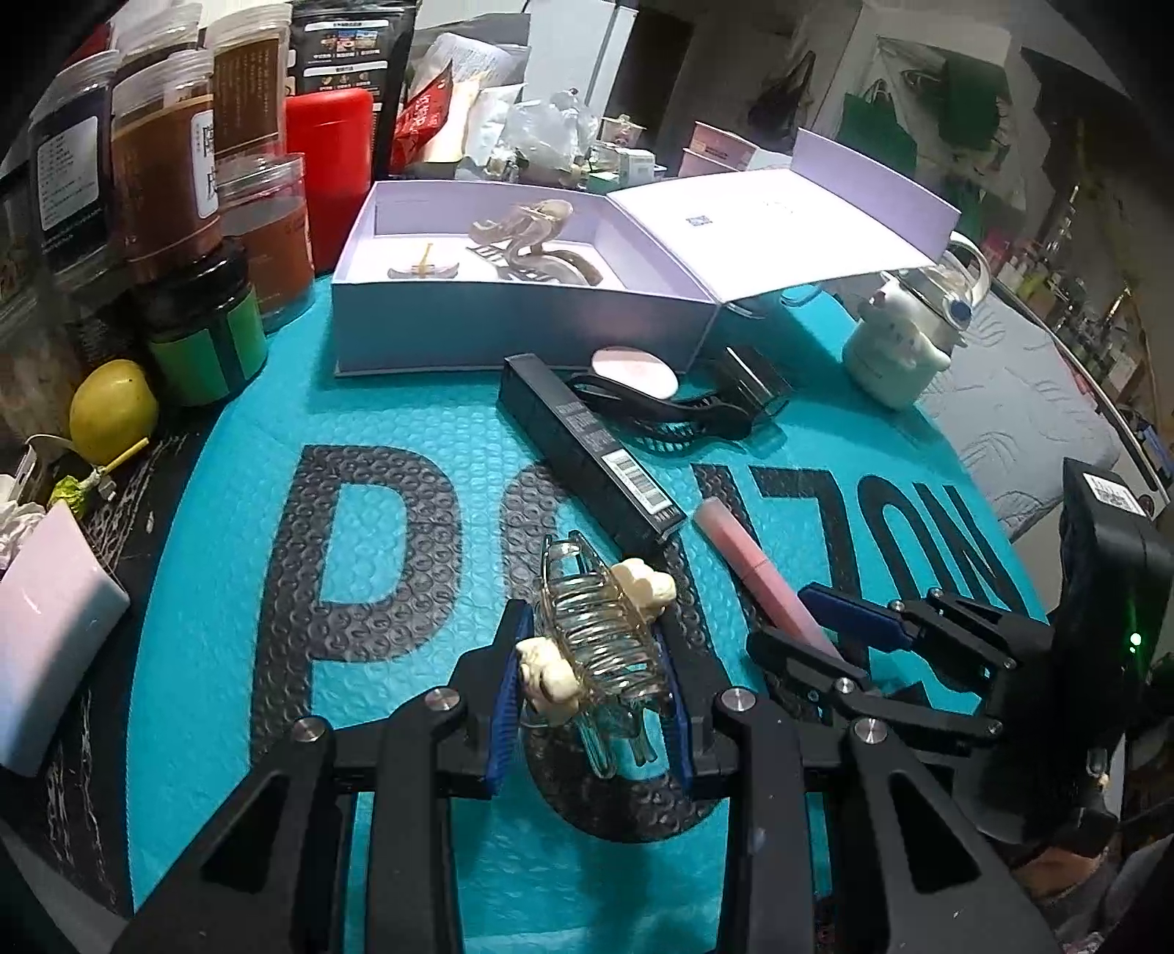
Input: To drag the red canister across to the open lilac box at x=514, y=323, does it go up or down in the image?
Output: Down.
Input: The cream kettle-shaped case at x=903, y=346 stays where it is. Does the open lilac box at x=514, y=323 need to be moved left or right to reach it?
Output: Right.
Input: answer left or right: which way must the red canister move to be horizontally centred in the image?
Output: Right.
